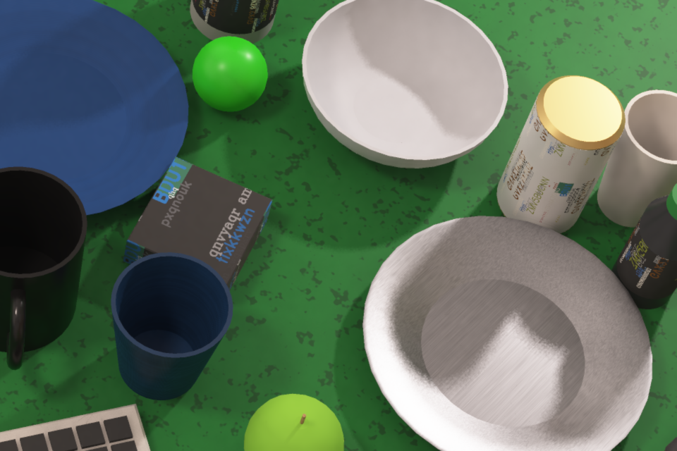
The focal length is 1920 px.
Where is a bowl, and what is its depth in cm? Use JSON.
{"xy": [403, 81], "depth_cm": 151.1}
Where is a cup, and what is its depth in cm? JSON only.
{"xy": [636, 166], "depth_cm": 141.0}
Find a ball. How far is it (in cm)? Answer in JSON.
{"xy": [230, 74], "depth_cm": 142.5}
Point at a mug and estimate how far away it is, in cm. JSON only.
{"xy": [34, 246], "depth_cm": 136.2}
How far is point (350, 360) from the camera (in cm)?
136.8
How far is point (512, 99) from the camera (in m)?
1.527
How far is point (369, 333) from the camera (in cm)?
136.0
